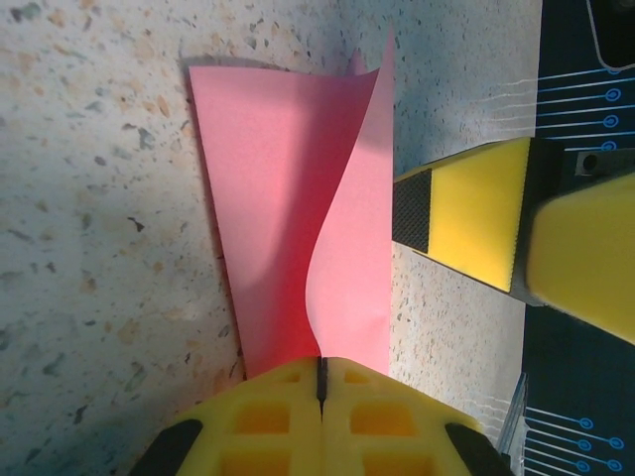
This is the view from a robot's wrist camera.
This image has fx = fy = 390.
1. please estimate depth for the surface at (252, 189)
87 mm
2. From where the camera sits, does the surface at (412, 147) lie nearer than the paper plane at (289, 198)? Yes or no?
no
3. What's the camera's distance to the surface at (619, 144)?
556 mm
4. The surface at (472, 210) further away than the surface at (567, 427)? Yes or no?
no
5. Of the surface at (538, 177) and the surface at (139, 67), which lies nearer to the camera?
the surface at (139, 67)
